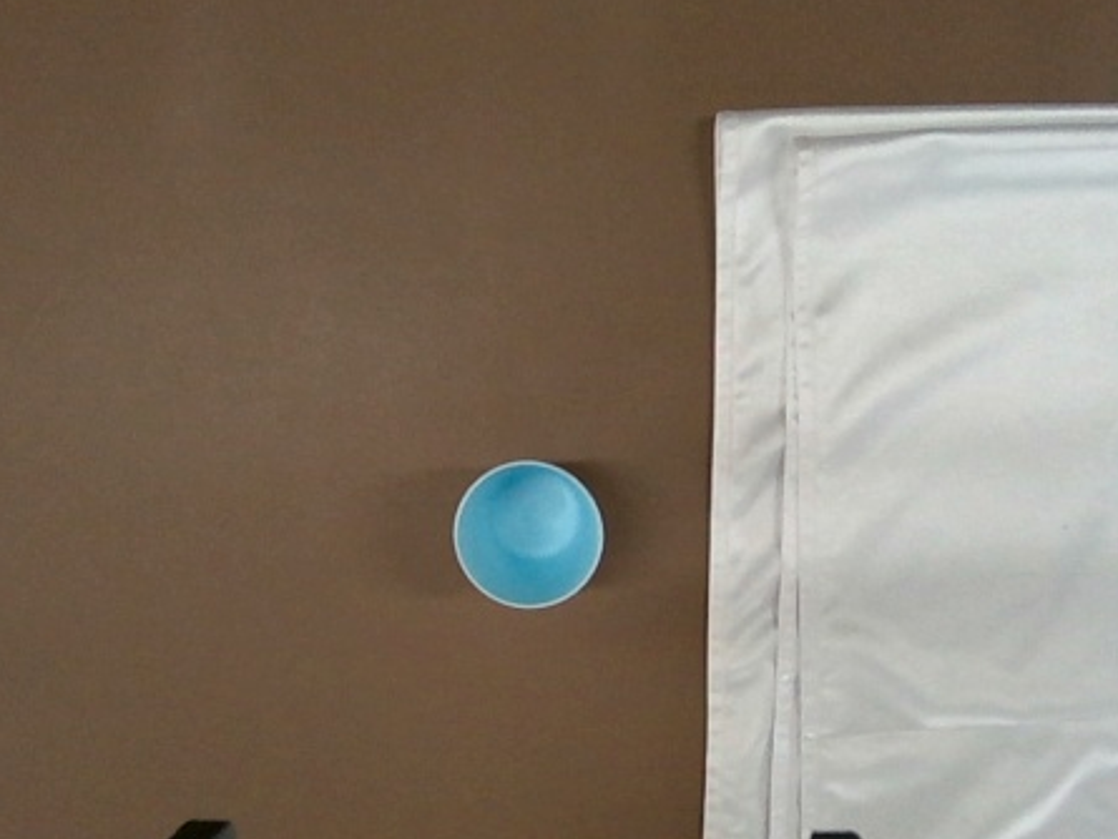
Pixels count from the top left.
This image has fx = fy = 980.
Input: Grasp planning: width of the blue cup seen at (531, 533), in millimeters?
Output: Somewhere near 82 millimeters.
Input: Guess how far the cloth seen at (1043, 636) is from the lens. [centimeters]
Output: It's about 59.2 centimeters away.
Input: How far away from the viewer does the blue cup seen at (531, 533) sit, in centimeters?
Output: 58.2 centimeters.
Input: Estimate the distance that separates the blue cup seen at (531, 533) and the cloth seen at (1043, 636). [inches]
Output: About 12.5 inches apart.
